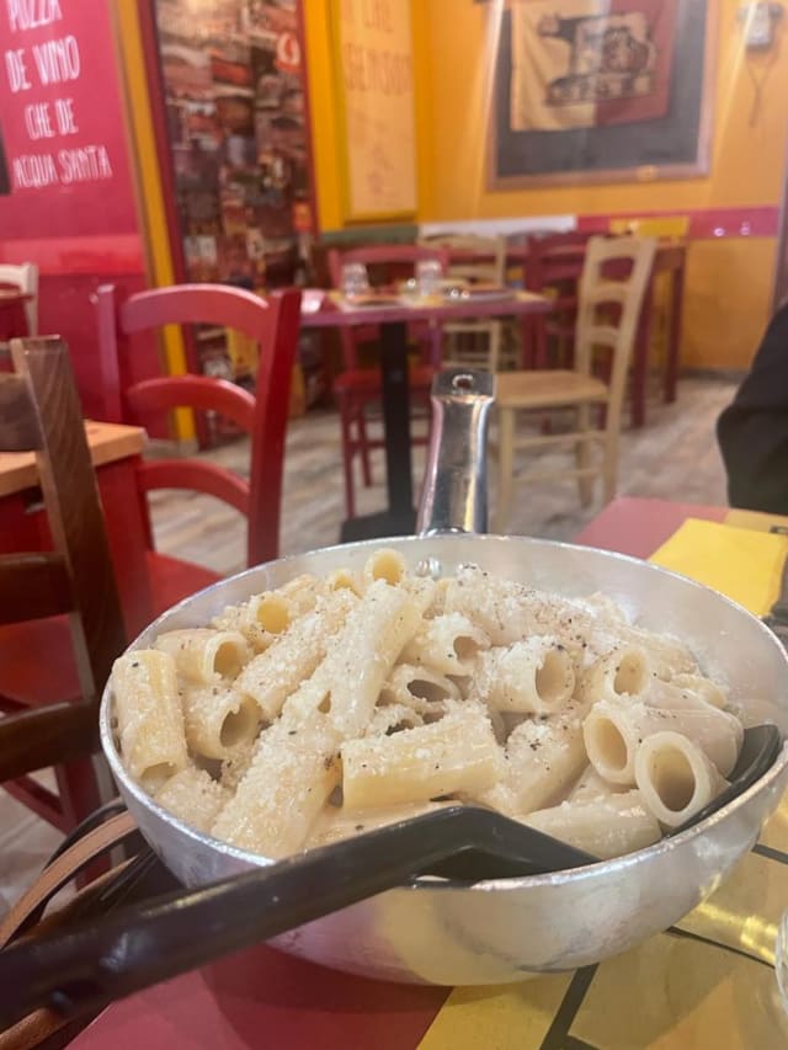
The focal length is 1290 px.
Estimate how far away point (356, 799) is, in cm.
39.9
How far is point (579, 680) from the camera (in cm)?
43.2
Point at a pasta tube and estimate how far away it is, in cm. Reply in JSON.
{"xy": [422, 761], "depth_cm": 40.2}
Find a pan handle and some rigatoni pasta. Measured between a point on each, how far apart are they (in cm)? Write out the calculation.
Pan handle: at (457, 453), depth ≈ 52.8 cm
Rigatoni pasta: at (424, 712), depth ≈ 43.4 cm
Offset across the image ≈ 9.4 cm
Depth offset = 52.8 - 43.4 = 9.4 cm
Distance = sqrt(offset across the image^2 + depth offset^2) = sqrt(9.4^2 + 9.4^2) = 13.3 cm
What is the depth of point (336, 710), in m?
0.42
